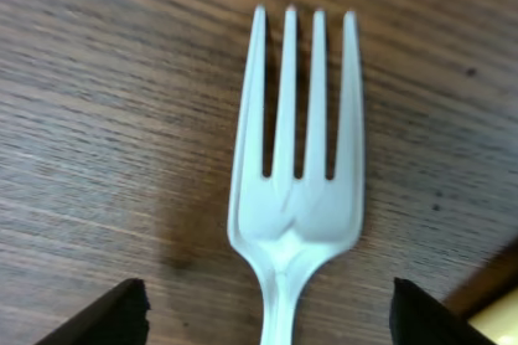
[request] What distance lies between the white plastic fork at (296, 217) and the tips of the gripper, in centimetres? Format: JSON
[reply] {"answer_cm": 2.0}
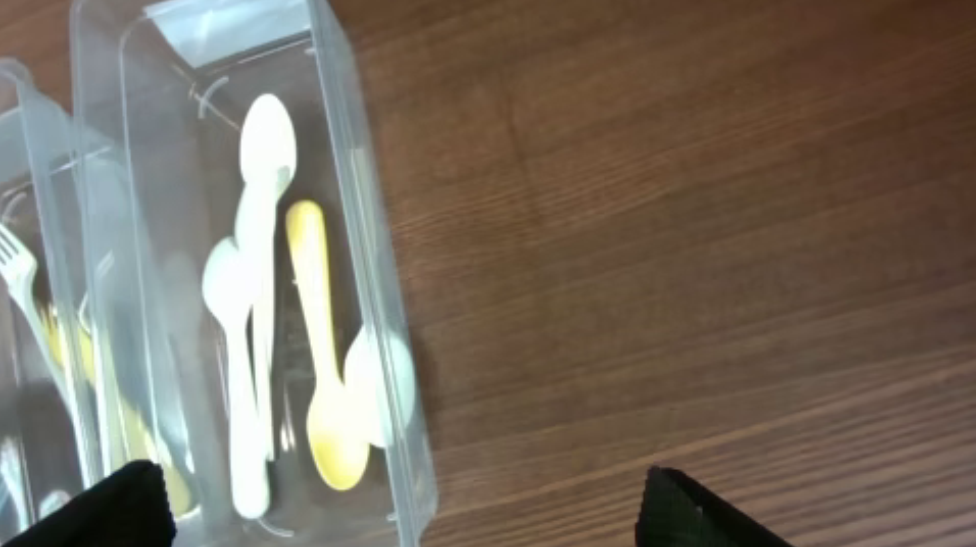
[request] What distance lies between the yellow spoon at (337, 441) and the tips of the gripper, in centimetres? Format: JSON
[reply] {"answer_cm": 26.5}
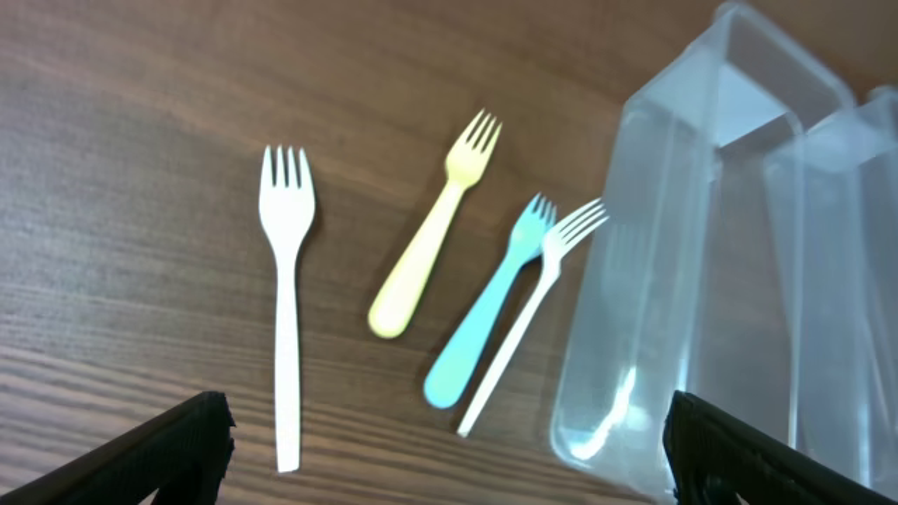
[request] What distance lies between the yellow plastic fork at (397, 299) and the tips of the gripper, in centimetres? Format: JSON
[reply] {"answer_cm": 16.0}
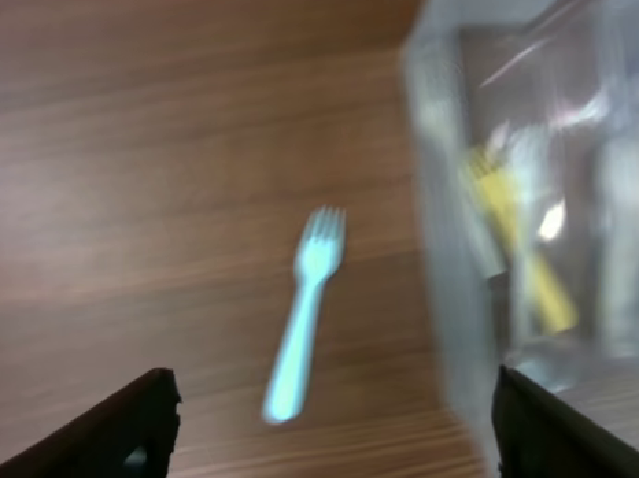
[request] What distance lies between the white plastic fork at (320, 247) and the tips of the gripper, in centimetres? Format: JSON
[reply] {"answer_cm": 22.9}
